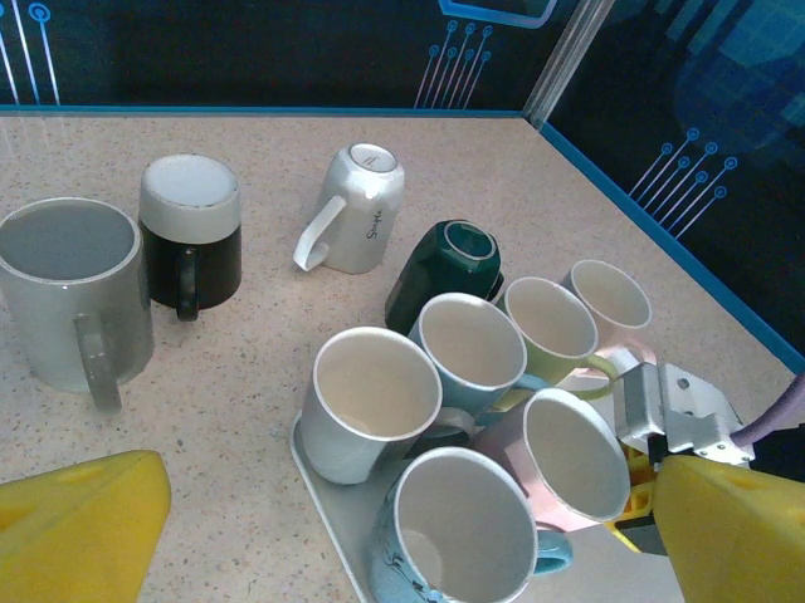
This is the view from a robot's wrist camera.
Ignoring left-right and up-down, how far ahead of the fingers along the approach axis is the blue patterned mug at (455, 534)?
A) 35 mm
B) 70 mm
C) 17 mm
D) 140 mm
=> D
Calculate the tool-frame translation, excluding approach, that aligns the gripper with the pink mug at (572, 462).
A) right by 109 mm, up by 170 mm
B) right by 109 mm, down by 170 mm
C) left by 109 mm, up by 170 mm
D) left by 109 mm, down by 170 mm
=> B
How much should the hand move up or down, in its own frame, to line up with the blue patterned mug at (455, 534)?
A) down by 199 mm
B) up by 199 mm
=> A
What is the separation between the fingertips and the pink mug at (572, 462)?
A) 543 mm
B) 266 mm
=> B
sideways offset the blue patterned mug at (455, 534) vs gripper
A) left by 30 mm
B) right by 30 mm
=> B
